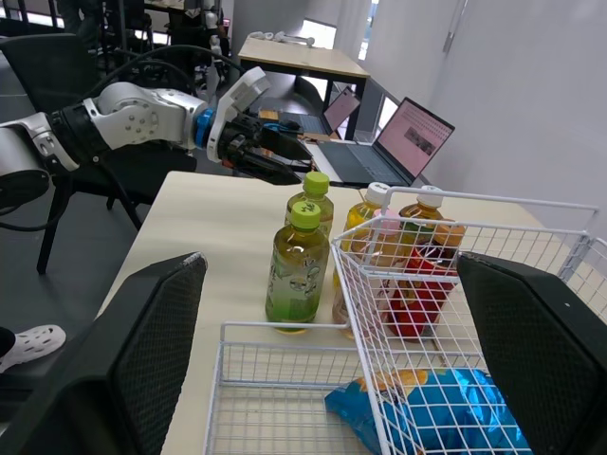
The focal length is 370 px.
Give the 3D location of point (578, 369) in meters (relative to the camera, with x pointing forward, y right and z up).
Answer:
(0.060, 0.045, -0.023)

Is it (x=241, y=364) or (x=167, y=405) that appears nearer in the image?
(x=167, y=405)

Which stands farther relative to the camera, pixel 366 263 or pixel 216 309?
pixel 216 309

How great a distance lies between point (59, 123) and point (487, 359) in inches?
17.20

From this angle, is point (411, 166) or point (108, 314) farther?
point (411, 166)

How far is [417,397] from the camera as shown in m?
0.255

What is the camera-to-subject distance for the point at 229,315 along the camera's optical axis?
436 mm

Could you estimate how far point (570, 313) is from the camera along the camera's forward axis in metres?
0.066

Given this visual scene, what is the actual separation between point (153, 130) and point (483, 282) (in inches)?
16.02

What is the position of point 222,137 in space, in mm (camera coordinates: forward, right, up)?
(406, -91, 100)

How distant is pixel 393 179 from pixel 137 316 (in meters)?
1.123

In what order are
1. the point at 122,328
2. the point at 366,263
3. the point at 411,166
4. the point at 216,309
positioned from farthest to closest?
1. the point at 411,166
2. the point at 216,309
3. the point at 366,263
4. the point at 122,328

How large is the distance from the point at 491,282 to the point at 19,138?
1.465 ft

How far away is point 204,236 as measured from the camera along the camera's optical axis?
1.820ft

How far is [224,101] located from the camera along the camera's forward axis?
39.7cm

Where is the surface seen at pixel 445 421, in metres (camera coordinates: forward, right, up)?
(0.247, 0.094, -0.129)

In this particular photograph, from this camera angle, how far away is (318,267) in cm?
38.8

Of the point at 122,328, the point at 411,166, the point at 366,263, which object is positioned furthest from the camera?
the point at 411,166

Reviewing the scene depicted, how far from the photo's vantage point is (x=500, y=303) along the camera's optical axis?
0.082 m

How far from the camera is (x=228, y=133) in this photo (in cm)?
40.6

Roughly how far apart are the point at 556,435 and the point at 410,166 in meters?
1.150

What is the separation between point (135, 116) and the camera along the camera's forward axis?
0.394 metres

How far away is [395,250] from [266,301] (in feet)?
0.533
